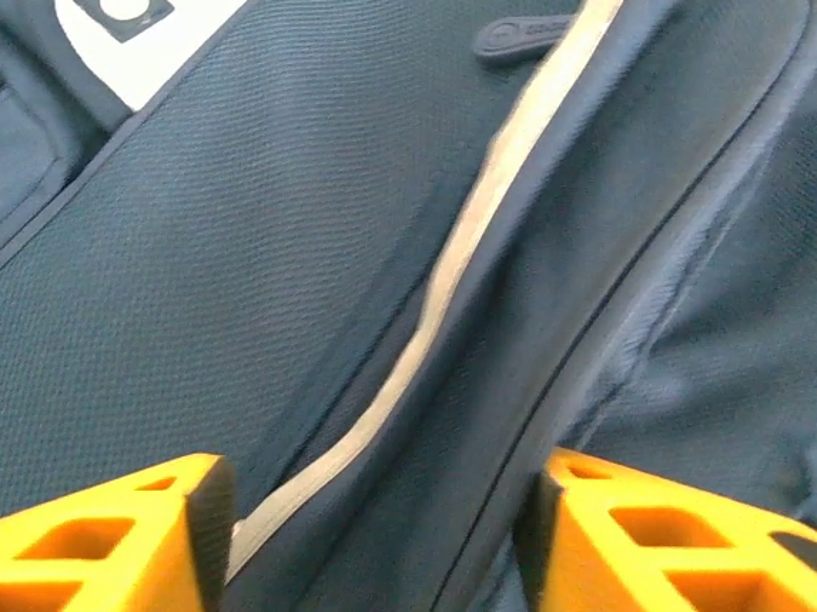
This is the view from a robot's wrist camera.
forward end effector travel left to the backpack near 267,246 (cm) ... 6.9
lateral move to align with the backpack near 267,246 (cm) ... left 2.8
